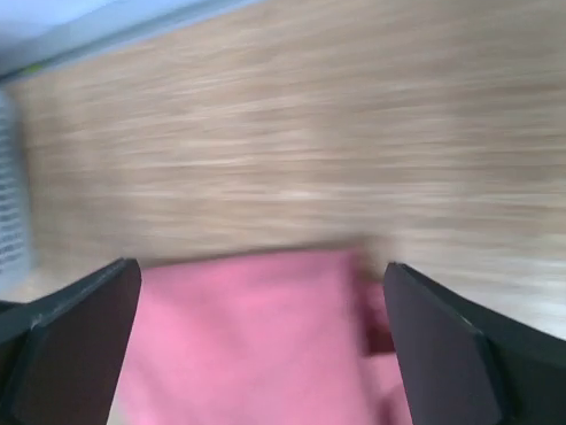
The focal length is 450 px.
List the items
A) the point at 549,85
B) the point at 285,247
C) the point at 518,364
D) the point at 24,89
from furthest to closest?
1. the point at 24,89
2. the point at 285,247
3. the point at 549,85
4. the point at 518,364

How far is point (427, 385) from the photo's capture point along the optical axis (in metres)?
0.109

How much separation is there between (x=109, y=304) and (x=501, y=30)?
0.176m

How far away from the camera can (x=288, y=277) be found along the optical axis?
0.254 m

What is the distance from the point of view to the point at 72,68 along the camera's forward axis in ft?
1.196

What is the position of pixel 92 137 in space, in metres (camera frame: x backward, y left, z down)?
(-0.366, 0.158, -0.062)

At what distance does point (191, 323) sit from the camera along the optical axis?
0.304m

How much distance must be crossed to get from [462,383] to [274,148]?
18.6 cm

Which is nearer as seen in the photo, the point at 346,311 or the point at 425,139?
the point at 425,139

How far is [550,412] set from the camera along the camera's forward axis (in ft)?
0.205

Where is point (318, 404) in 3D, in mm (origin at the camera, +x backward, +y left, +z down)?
(-246, -19, 105)

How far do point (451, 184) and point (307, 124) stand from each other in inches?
3.19

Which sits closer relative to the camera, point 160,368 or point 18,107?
point 160,368

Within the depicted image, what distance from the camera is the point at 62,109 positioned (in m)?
0.386

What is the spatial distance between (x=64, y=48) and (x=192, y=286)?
232 millimetres

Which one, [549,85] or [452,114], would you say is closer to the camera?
[549,85]

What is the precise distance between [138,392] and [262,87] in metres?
0.250

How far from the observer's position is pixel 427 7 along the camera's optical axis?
19.5cm

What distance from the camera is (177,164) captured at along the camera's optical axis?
0.310 metres

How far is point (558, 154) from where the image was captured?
0.581ft

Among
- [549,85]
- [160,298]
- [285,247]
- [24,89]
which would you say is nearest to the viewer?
[549,85]

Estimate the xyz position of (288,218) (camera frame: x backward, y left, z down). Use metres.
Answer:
(-0.261, -0.003, 0.004)

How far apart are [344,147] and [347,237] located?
0.047 metres
